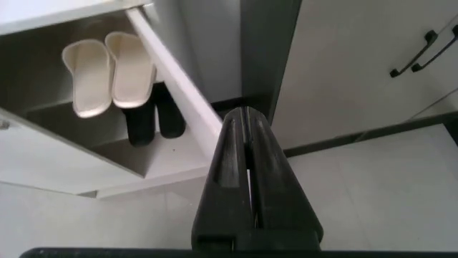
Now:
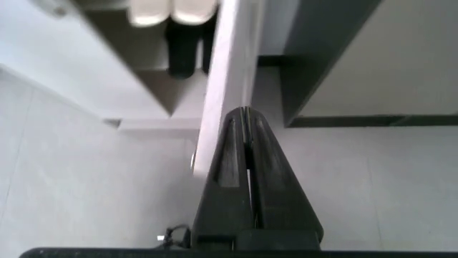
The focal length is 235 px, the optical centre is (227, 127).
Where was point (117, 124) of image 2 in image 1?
[94, 195]
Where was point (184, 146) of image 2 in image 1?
[165, 200]
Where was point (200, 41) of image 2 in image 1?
[154, 105]
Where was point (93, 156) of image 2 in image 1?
[74, 233]
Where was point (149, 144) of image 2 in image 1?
[130, 207]
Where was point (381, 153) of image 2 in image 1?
[355, 167]
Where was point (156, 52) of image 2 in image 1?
[114, 124]
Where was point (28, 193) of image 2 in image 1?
out of view
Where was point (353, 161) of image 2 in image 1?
[331, 180]
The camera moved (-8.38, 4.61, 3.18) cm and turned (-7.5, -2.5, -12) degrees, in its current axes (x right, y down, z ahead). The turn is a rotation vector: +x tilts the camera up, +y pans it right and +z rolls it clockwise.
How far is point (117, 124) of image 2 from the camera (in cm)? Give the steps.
Same point in image 1: (94, 195)
Lens distortion: small
Corrected for the turn = (94, 195) rotated by (7.5, 2.5, 12) degrees = (102, 135)
Parallax in x = 102 - 117 = -15 px
Pixels from centre = 102 - 227 = -125 px
Depth = (focal length * move right - pixels from centre * move ahead) / parallax = (235 * (-8.38) - (-125) * 3.18) / (-15) = (-1969.3 - (-397.5)) / (-15) = -1571.8 / (-15) = 104.8 cm
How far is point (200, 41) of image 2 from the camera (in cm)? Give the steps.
Same point in image 1: (154, 105)
Lens distortion: small
Corrected for the turn = (154, 105) rotated by (7.5, 2.5, 12) degrees = (173, 60)
Parallax in x = 173 - 200 = -27 px
Pixels from centre = 173 - 227 = -54 px
Depth = (focal length * move right - pixels from centre * move ahead) / parallax = (235 * (-8.38) - (-54) * 3.18) / (-27) = (-1969.3 - (-171.72)) / (-27) = -1797.58 / (-27) = 66.6 cm
